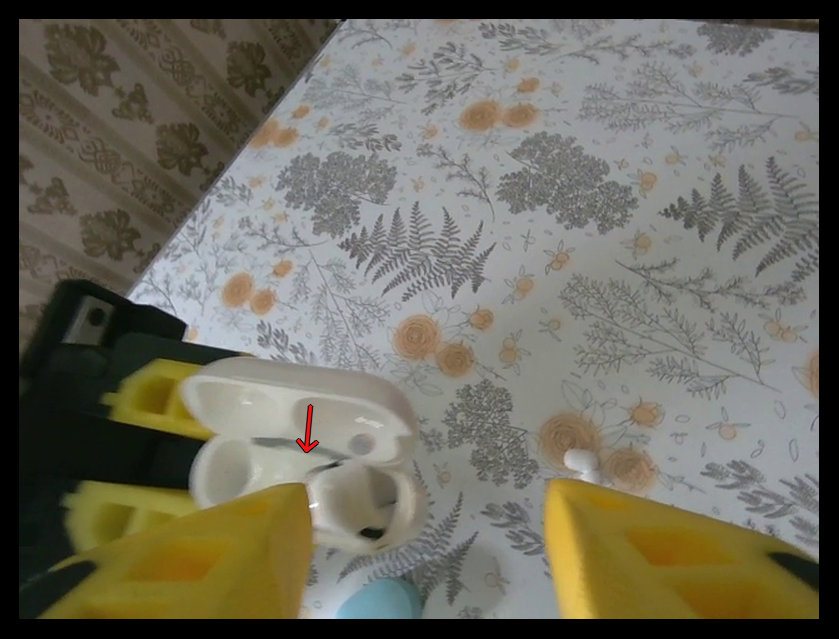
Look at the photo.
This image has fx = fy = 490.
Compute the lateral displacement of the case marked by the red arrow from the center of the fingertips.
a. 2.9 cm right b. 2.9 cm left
b
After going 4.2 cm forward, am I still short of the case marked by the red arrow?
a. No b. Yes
a
